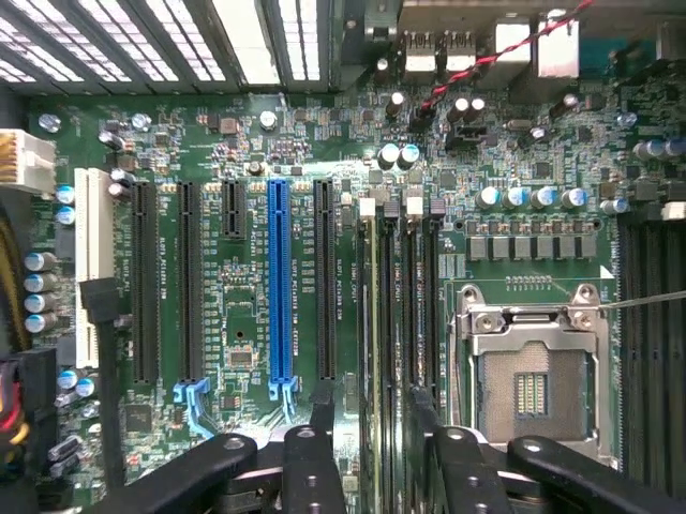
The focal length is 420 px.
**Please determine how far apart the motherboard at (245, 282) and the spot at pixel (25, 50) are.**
12.2cm

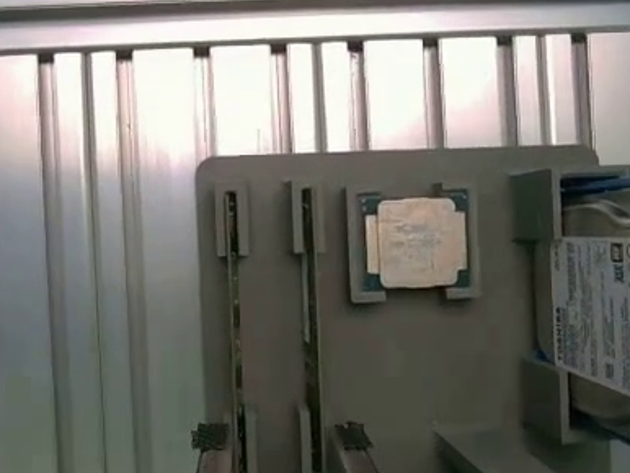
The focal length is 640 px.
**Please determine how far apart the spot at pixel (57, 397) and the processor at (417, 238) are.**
19.6cm

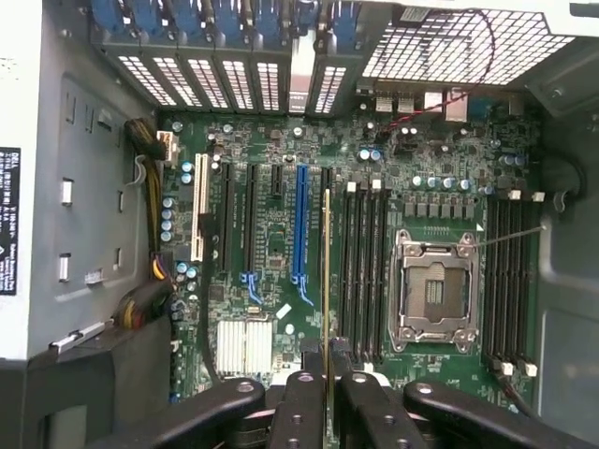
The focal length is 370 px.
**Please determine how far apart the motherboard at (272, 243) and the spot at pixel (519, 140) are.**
23.2cm

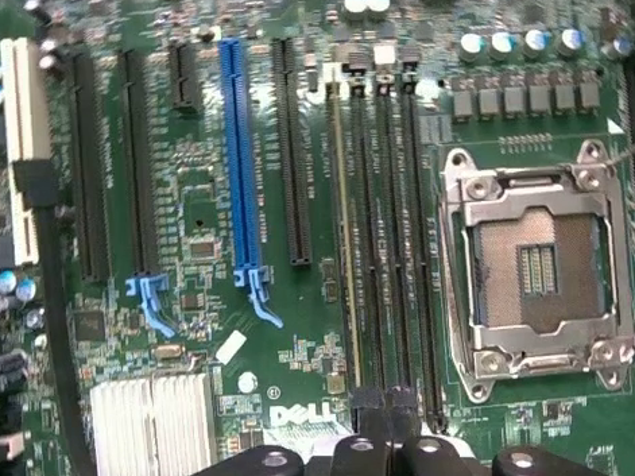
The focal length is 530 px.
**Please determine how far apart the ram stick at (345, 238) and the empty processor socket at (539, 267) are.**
8.0cm

